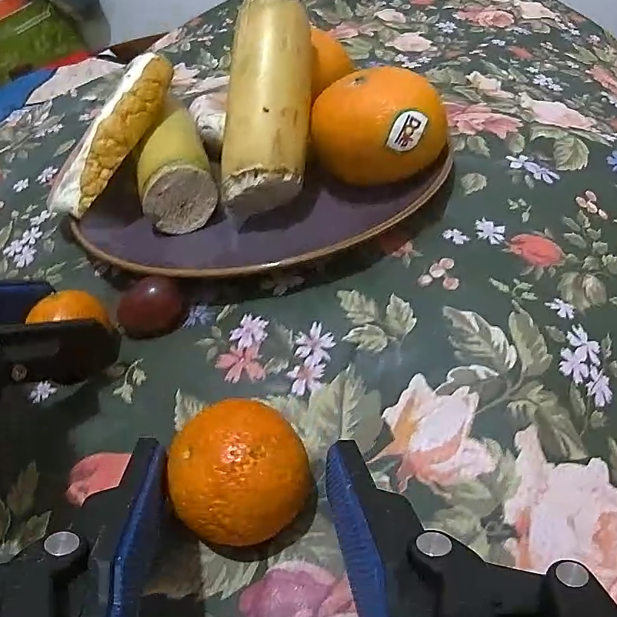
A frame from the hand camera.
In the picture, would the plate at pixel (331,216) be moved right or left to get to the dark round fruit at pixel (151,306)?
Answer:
left
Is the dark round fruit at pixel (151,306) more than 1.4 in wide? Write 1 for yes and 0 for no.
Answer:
0
